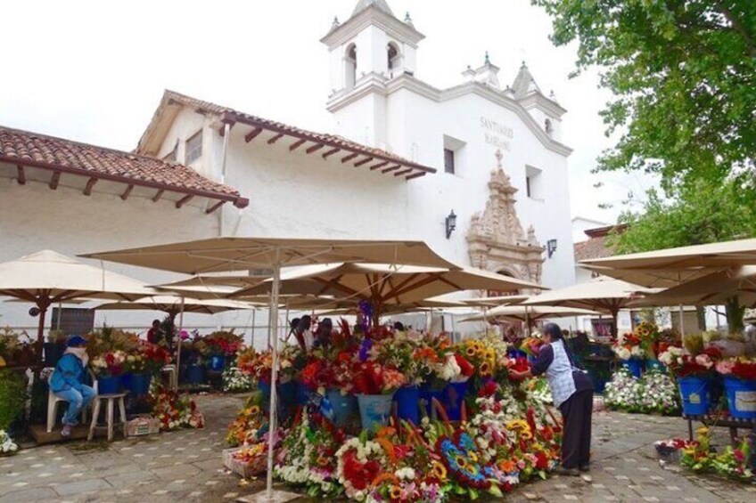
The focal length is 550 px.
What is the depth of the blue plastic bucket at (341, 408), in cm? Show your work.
Edge pixels: (341, 391), (341, 427)
Real size ≈ 33.8 cm
Size in the image = 427 − 391 = 36 px
Depth = focal length × real size / size in the image = 550 × 33.8 / 36 = 516.4 cm
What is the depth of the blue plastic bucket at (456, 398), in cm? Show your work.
Edge pixels: (458, 381), (450, 420)
Real size ≈ 39.5 cm
Size in the image = √((458 − 450)² + (420 − 381)²) = 40 px
Depth = focal length × real size / size in the image = 550 × 39.5 / 40 = 543.1 cm
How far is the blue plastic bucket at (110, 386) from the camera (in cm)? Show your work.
Edge pixels: (97, 384), (122, 384)
Real size ≈ 33.6 cm
Size in the image = 122 − 97 = 25 px
Depth = focal length × real size / size in the image = 550 × 33.6 / 25 = 739.2 cm
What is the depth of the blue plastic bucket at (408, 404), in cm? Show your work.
Edge pixels: (413, 384), (414, 424)
Real size ≈ 36.6 cm
Size in the image = √((414 − 413)² + (424 − 384)²) = 40 px
Depth = focal length × real size / size in the image = 550 × 36.6 / 40 = 503.2 cm
